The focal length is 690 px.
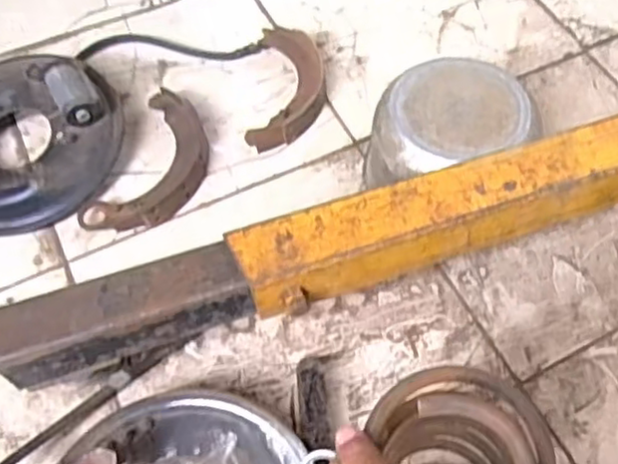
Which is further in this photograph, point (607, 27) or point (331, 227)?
point (607, 27)

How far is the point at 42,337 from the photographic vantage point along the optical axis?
2.161ft

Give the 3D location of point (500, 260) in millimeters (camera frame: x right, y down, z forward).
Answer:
(242, 36, 844)

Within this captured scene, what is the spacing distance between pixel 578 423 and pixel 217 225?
499 millimetres

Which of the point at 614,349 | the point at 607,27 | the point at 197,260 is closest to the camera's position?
the point at 197,260

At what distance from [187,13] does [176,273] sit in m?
0.584

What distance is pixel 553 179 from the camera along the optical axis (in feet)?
2.302

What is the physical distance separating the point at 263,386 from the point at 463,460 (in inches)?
9.33

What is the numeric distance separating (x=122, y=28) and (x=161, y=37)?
64mm

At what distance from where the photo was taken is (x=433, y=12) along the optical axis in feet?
3.589

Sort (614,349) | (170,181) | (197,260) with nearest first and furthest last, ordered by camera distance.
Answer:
(197,260) < (614,349) < (170,181)

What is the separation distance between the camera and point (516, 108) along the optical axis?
81.0 cm

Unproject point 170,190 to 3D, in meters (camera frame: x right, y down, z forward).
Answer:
(-0.170, -0.051, 0.908)

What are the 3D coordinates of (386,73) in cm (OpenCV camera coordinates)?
(11.7, -23.4, 103.0)

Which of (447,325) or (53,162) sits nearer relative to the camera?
(447,325)

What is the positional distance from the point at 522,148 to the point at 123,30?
2.182 ft

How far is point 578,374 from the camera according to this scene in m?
0.753

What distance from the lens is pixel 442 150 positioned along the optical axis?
782 mm

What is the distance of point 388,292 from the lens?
2.732 feet

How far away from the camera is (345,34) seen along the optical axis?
1076 mm

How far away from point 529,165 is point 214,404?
41.2cm

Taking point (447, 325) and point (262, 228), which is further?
point (447, 325)

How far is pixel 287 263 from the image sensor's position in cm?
67.3
